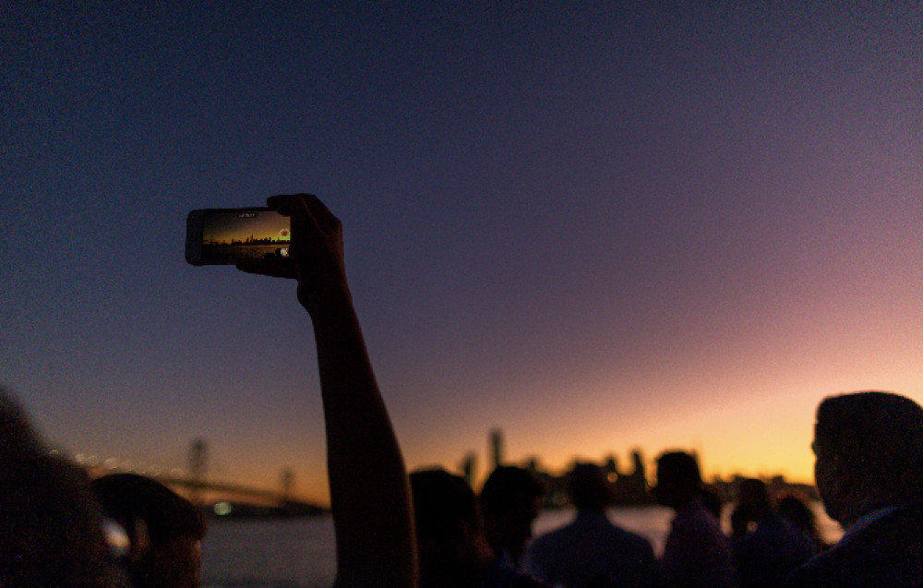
Which sits closer to the camera, the spot at pixel <329, 336> or the smartphone @ <235, 235>, in this frame? Tell me briefly.
=> The spot at pixel <329, 336> is nearer the lens.
What's the depth of the spot at pixel <57, 500> in this frame? Report lengths in mm. Tell me briefly.
=> It's about 415mm away.
How far is the spot at pixel <225, 231> from where the picture was taken? Report lengths in mm. Tell me briefly.
=> 802mm from the camera.
